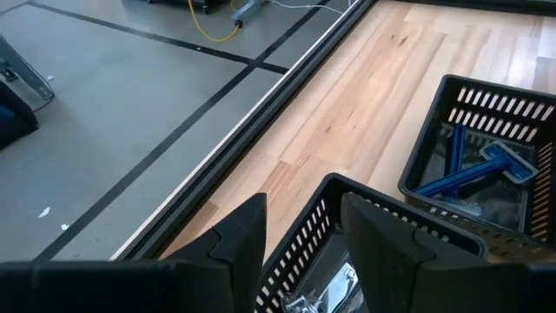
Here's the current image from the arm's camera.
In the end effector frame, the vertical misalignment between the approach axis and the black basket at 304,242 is 8 centimetres down.
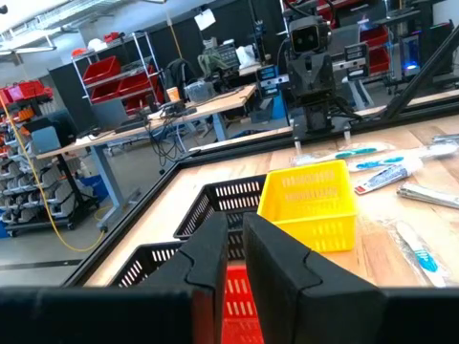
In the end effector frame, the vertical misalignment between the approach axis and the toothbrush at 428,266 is 13 centimetres down.
